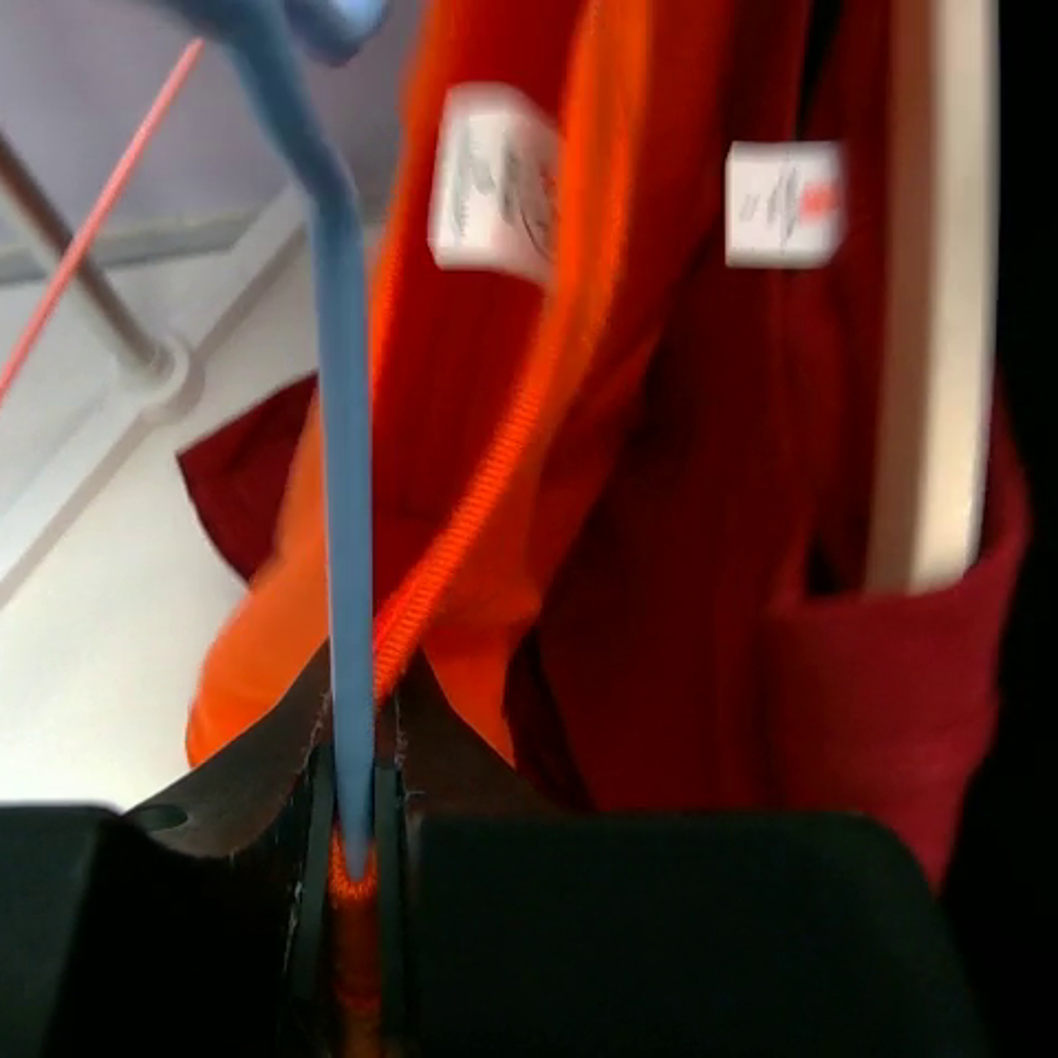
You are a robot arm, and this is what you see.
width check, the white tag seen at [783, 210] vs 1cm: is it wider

yes

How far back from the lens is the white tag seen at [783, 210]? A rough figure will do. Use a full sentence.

From the viewpoint of this photo, the white tag seen at [783, 210] is 18cm away.

